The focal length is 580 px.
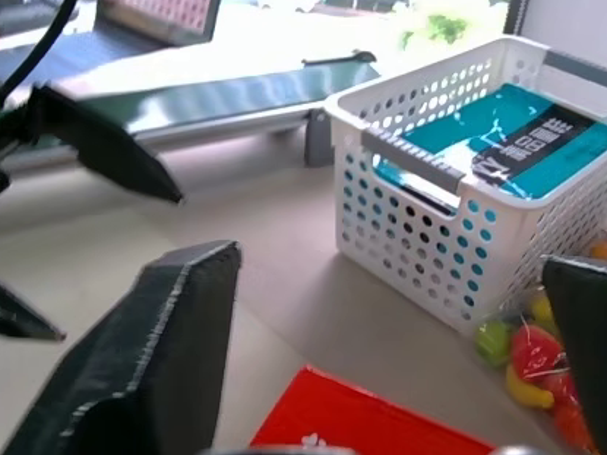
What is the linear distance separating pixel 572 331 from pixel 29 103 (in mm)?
232

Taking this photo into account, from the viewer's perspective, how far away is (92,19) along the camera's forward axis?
1.079 meters

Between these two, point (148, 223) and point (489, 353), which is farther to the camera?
point (148, 223)

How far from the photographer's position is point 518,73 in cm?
54.0

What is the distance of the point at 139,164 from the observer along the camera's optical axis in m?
0.261

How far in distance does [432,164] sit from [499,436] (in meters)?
0.172

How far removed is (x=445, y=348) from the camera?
1.321 ft

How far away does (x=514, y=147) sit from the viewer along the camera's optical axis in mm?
463

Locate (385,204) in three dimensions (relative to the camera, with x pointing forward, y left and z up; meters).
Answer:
(0.407, -0.059, 0.017)

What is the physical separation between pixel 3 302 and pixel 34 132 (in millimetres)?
87

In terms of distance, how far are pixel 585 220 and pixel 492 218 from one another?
0.416ft

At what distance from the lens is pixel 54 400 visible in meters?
0.064

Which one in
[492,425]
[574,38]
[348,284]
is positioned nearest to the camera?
[492,425]

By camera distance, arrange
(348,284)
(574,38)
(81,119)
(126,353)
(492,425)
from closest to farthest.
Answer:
(126,353), (81,119), (492,425), (348,284), (574,38)

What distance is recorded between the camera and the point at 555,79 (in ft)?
1.708

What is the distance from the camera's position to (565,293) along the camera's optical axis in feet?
0.303

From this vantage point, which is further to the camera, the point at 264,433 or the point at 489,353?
the point at 489,353

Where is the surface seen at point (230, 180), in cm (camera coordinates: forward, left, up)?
(56.2, 6.8, 4.5)

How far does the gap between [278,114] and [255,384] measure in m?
0.259

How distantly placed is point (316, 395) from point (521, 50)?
41.2cm

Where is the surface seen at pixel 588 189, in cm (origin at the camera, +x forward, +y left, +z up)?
(37.5, -19.2, 2.6)

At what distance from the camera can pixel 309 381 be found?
273mm

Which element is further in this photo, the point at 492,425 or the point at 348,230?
the point at 348,230
